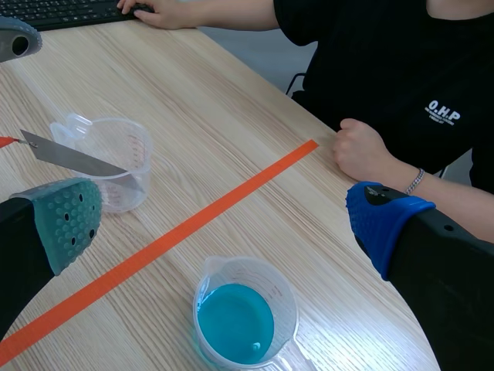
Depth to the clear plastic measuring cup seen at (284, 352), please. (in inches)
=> 12.7 inches
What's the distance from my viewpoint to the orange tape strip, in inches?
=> 10.9 inches
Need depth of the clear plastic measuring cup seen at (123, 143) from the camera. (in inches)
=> 14.8 inches
